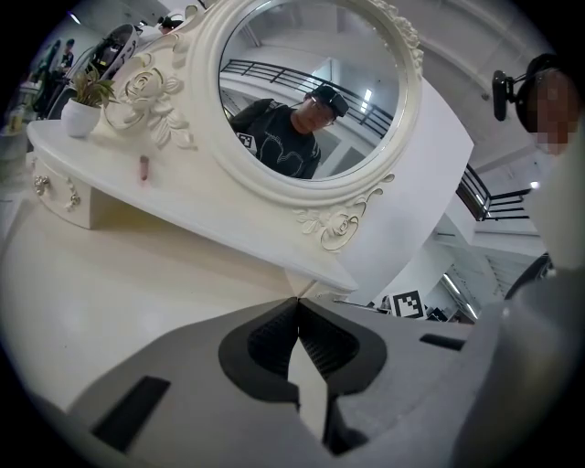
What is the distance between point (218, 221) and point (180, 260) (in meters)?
0.089

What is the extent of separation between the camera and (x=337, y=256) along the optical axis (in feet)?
1.474

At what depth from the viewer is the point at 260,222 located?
0.278m

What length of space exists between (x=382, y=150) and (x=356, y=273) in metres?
0.566

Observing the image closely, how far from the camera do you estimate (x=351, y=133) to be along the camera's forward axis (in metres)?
2.232

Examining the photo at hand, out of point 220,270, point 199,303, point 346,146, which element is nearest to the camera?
point 199,303

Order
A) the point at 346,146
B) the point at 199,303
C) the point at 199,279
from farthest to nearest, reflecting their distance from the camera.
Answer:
the point at 346,146
the point at 199,279
the point at 199,303

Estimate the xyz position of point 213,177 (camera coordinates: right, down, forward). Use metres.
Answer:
(-0.137, -0.092, 0.206)

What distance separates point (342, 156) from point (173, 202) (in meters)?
2.787

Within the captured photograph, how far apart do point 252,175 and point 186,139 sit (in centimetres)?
12.5

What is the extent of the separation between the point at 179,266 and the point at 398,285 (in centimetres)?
408.6

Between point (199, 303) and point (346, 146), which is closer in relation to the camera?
point (199, 303)

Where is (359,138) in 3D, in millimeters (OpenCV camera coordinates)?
(1274, -1820, 2238)

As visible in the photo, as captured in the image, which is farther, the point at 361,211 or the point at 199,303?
the point at 361,211

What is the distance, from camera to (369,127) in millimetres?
2196

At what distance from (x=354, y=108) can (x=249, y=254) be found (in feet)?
11.583

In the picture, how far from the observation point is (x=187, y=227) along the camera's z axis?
0.129m

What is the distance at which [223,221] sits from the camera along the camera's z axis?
19.1 cm

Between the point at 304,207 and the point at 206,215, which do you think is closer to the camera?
the point at 206,215

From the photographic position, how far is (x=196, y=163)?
0.186 metres

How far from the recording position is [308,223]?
33.4 centimetres

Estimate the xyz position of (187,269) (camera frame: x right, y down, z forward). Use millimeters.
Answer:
(-159, 56, 173)

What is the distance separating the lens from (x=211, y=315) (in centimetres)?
14.7
